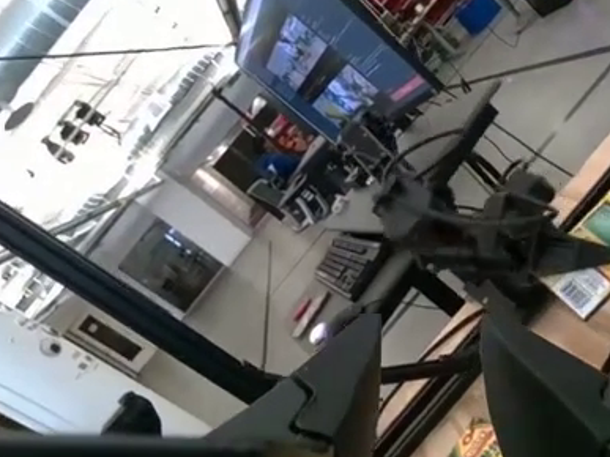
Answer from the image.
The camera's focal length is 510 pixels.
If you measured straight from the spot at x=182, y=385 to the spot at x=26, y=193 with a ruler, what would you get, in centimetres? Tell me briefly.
The spot at x=182, y=385 and the spot at x=26, y=193 are 207.8 centimetres apart.
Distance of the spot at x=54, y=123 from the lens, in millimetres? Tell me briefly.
The z-distance from the camera to the spot at x=54, y=123 is 4492 millimetres.
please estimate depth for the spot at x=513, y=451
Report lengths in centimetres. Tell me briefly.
Measured from the camera, the spot at x=513, y=451 is 8.1 centimetres away.
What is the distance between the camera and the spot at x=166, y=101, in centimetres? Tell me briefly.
The camera sees the spot at x=166, y=101 at a depth of 468.9 centimetres.
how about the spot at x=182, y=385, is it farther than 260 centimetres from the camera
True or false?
True
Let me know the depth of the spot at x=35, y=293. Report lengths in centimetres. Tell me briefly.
Measured from the camera, the spot at x=35, y=293 is 448.9 centimetres away.
